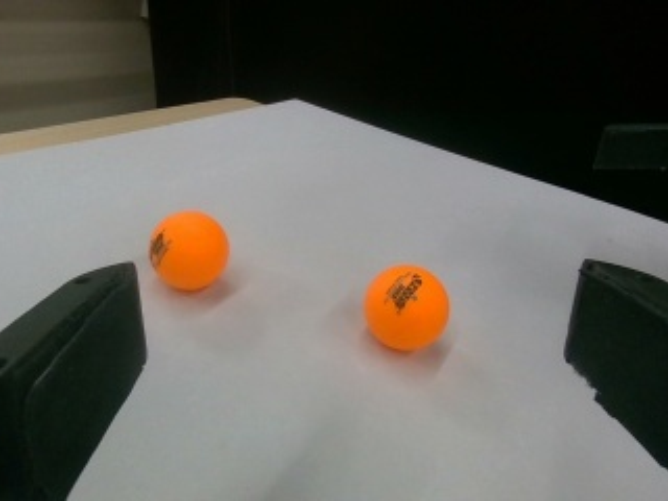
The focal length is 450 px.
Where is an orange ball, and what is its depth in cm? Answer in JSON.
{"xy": [186, 243], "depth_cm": 21.4}
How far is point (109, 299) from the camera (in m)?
0.072
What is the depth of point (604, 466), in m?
0.180
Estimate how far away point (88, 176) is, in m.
0.328
